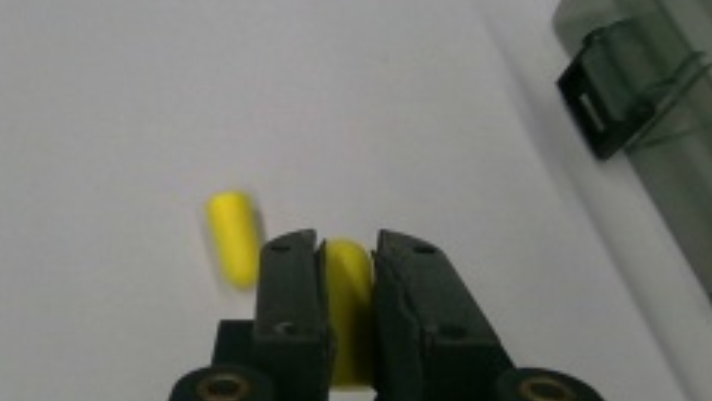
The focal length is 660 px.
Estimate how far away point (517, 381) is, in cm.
7.0
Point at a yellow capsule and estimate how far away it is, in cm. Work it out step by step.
Pixel: (230, 209)
Edges: (225, 195), (250, 288)
Span in pixels = sqrt((250 - 225)^2 + (288 - 195)^2) = 96 px
Physical span: about 2.6 cm
Depth = focal length * physical span / span in pixels = 660 * 2.6 / 96 = 17.9 cm
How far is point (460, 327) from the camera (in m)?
0.08
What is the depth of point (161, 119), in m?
0.20
